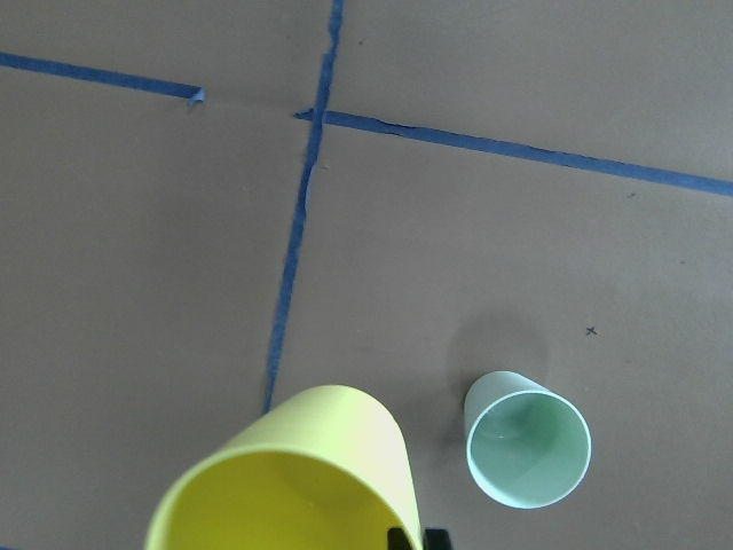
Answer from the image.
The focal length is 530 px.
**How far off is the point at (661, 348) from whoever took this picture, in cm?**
40.5

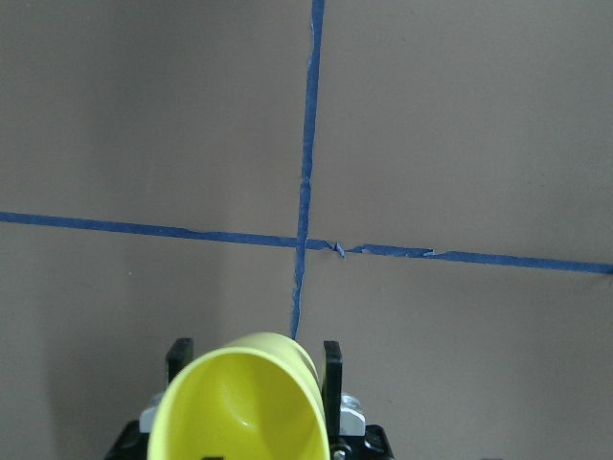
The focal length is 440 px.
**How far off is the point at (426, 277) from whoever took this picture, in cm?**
42.8

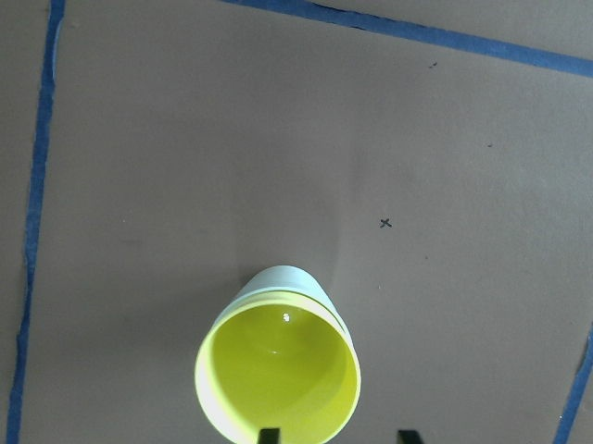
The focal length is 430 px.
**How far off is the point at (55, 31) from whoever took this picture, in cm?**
27.3

